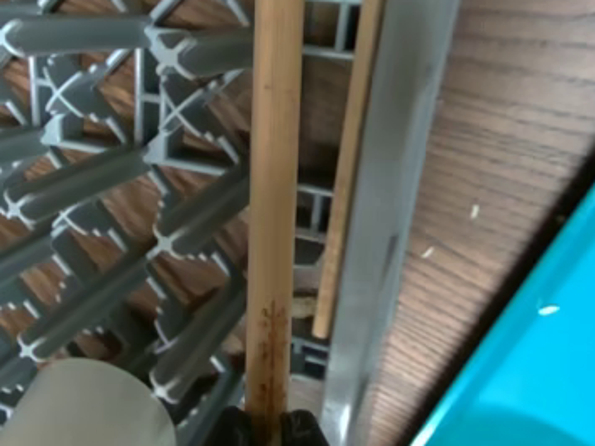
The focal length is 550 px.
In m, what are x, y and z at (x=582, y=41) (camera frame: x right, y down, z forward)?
(0.099, -0.063, 0.196)

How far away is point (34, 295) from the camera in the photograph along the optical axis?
290 millimetres

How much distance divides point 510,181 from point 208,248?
13.0cm

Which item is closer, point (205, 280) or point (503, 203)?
point (503, 203)

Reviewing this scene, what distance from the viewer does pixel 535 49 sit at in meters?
0.201

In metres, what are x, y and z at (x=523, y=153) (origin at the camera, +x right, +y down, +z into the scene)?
(0.086, -0.026, 0.213)

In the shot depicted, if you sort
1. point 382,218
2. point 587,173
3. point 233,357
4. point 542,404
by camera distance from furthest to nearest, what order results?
point 233,357 → point 542,404 → point 587,173 → point 382,218

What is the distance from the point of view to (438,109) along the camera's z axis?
215 millimetres

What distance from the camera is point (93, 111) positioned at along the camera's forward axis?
233 mm

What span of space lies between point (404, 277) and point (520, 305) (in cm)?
4.8

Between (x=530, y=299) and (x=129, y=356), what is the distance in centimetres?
18.7

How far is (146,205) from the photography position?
9.94 inches

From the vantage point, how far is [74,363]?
0.240 m

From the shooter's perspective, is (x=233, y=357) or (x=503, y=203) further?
(x=233, y=357)

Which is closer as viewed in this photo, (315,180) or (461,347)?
(315,180)

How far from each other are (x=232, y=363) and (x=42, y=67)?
0.162 metres

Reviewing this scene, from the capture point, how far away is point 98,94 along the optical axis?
233mm

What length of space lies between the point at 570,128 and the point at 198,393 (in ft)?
0.674

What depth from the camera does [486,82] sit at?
20.8cm

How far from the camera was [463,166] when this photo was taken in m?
0.220

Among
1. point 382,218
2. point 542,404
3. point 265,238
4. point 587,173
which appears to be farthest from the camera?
point 542,404

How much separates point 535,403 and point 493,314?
0.046m

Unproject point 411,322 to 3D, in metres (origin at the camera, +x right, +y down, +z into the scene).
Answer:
(0.051, 0.045, 0.248)
